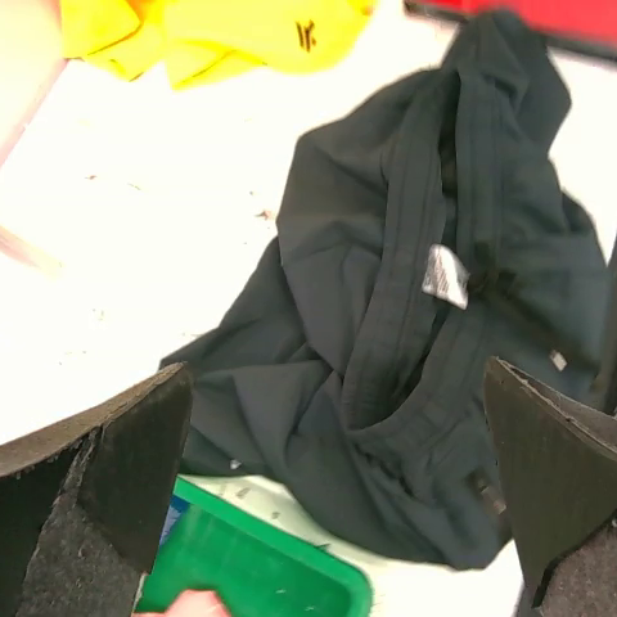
Which way along the image's horizontal axis does the small white label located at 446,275 need to go to meet the green plastic tray located at 266,572? Reply with left or right.
left
As seen in the frame, should the green plastic tray located at 266,572 be carried up or down to reach the small white label?
up
Would the gripper fingertips overshoot the small white label given a forward move of 10 inches?
yep
